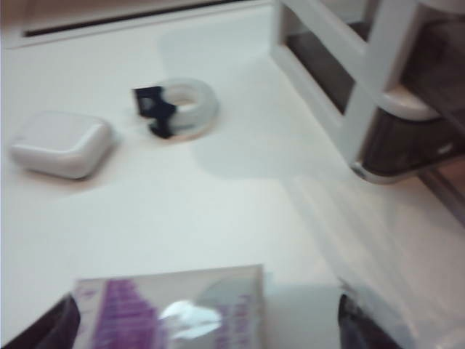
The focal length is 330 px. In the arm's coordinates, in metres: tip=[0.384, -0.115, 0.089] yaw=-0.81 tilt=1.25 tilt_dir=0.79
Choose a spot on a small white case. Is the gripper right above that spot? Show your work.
Small white case: pixel (63, 145)
Going straight down, the gripper lands at: (216, 338)
Gap right in the image ≈ -0.096 m
Gap up in the image ≈ 0.105 m
Image right, in the arm's axes = (cos(yaw), sin(yaw)) = (cos(-0.81), sin(-0.81)) = (0.689, -0.724)
Image up, in the arm's axes = (-sin(yaw), cos(yaw)) = (0.724, 0.689)
Move = gap right × image right + gap up × image up = -0.096 × (0.689, -0.724) + 0.105 × (0.724, 0.689) = (0.010, 0.142) m
Target = tip + move = (0.384, -0.115) + (0.010, 0.142) = (0.394, 0.027) m
Distance to move = √(0.010² + 0.142²) = 0.142 m
Lined up (within 0.02 m)? 0.142 ≥ 0.02, so no
